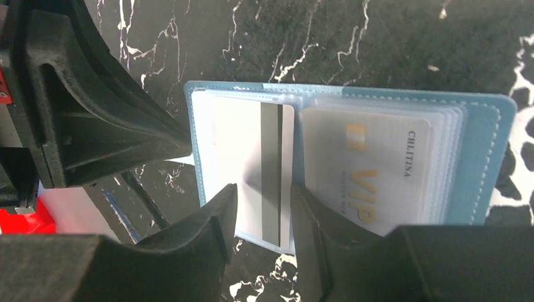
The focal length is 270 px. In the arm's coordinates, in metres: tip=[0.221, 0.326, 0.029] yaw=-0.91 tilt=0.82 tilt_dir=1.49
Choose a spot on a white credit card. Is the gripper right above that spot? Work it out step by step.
White credit card: at (368, 157)
Where the gripper would land: (270, 184)
Offset right in the picture ~ 0.051 m
Offset up in the picture ~ 0.028 m
Picture right, in the arm's axes = (cos(yaw), sin(yaw)) = (cos(-0.91), sin(-0.91)) = (0.614, -0.790)
Picture up, in the arm's axes = (-sin(yaw), cos(yaw)) = (0.790, 0.614)
Move = offset right * picture right + offset up * picture up = 0.051 * (0.614, -0.790) + 0.028 * (0.790, 0.614) = (0.053, -0.023) m
New position = tip + move = (0.221, 0.326) + (0.053, -0.023) = (0.274, 0.303) m
Length of the move = sqrt(0.053**2 + (-0.023)**2) = 0.058 m
Lined up (within 0.02 m)? 0.058 >= 0.02, so no
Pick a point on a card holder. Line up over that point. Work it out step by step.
Card holder: at (460, 122)
Where the gripper would land: (270, 184)
Offset right in the picture ~ 0.080 m
Offset up in the picture ~ 0.046 m
Picture right, in the arm's axes = (cos(yaw), sin(yaw)) = (cos(-0.91), sin(-0.91)) = (0.614, -0.790)
Picture up, in the arm's axes = (-sin(yaw), cos(yaw)) = (0.790, 0.614)
Move = offset right * picture right + offset up * picture up = 0.080 * (0.614, -0.790) + 0.046 * (0.790, 0.614) = (0.085, -0.035) m
New position = tip + move = (0.221, 0.326) + (0.085, -0.035) = (0.306, 0.291) m
Length of the move = sqrt(0.085**2 + (-0.035)**2) = 0.092 m
Lined up before the move (within 0.02 m)? 0.092 >= 0.02, so no
